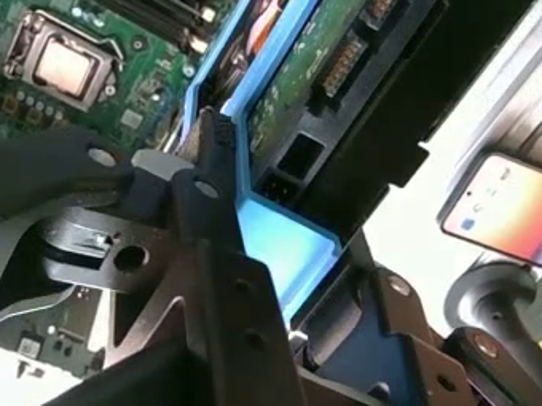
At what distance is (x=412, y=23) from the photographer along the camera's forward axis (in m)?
0.112

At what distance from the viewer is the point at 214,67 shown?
22.3cm

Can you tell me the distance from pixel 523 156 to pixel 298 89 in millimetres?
420

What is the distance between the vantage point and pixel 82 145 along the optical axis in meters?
0.107

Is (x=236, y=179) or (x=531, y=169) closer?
(x=236, y=179)

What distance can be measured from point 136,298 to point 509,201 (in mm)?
453

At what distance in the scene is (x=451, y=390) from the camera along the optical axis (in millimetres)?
95

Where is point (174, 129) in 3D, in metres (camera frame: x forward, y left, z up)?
(0.389, 0.060, 0.045)

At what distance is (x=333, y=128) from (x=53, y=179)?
0.176 ft

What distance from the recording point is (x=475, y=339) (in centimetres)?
11.9

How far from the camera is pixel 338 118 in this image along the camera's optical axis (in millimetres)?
121

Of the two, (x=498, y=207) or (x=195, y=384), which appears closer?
(x=195, y=384)

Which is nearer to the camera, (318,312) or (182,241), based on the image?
(182,241)

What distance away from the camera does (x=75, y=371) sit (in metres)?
0.368

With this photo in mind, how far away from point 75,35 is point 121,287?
35.0cm

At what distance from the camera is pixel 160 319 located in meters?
0.094

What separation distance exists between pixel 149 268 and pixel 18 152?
0.029 metres

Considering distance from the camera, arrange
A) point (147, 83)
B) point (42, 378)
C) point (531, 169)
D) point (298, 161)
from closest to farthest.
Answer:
point (298, 161) → point (42, 378) → point (147, 83) → point (531, 169)

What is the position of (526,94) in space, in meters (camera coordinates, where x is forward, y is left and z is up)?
(0.481, -0.188, 0.080)

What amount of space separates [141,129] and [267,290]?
382 millimetres

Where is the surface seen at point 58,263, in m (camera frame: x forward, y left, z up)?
(0.102, 0.035, -0.010)

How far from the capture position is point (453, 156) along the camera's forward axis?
0.501 metres

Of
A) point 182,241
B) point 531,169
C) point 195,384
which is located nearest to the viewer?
point 195,384
